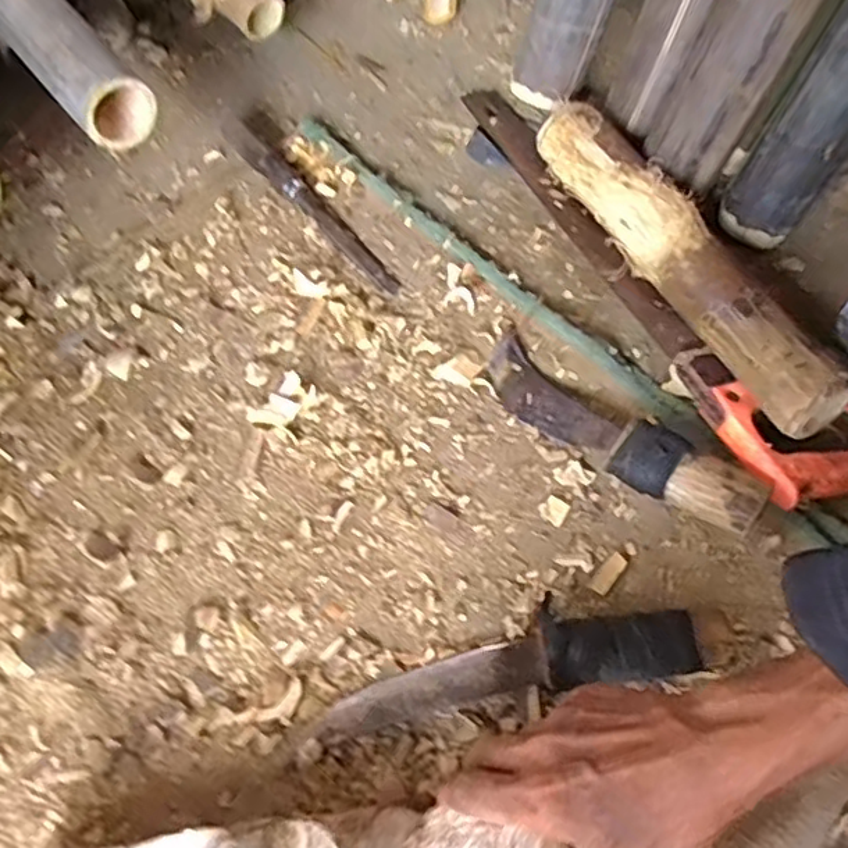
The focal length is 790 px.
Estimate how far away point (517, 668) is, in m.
0.501
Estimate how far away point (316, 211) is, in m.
0.704
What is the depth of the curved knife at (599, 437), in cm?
60.0
